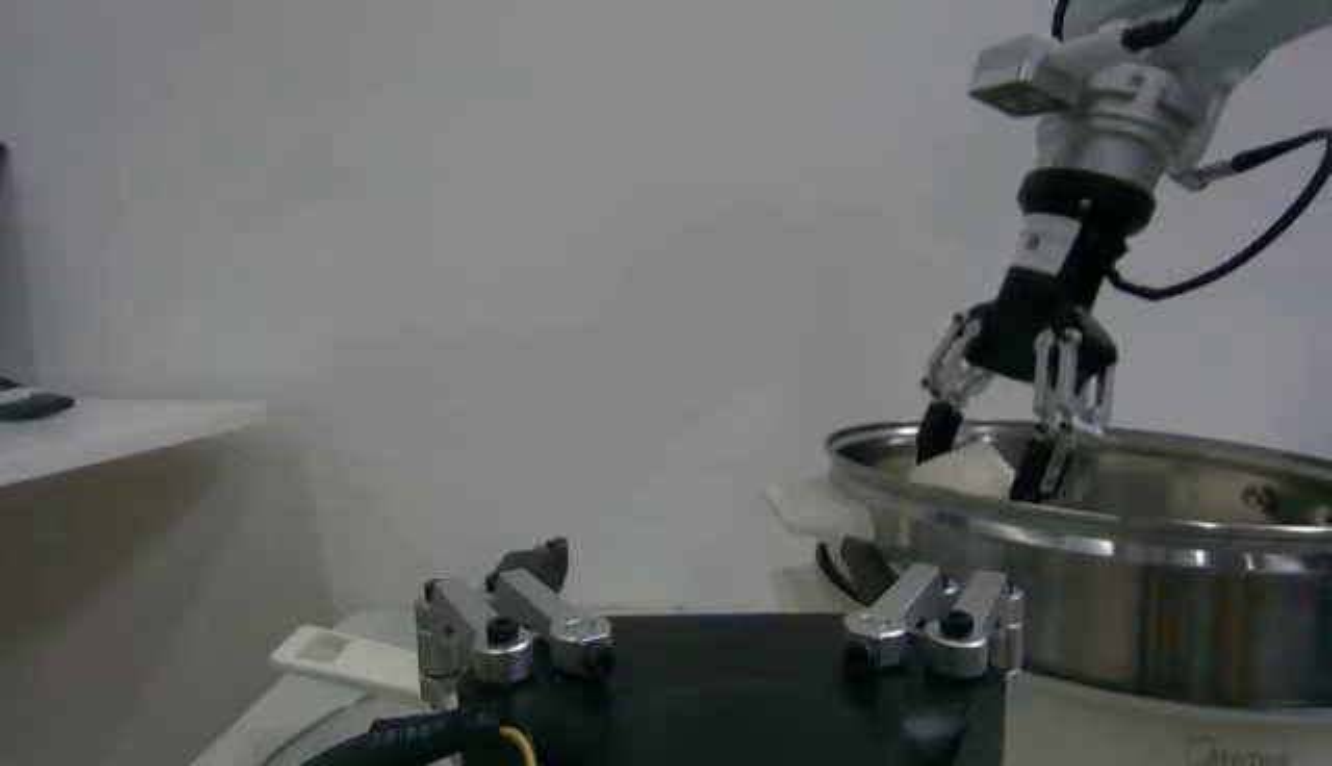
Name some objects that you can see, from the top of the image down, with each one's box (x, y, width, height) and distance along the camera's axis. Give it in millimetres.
white shelf: [0, 398, 264, 89], 487 mm
stainless steel pot: [828, 425, 504, 283], 262 mm
white plastic handle: [766, 477, 108, 66], 367 mm
white plastic handle: [271, 627, 149, 74], 416 mm

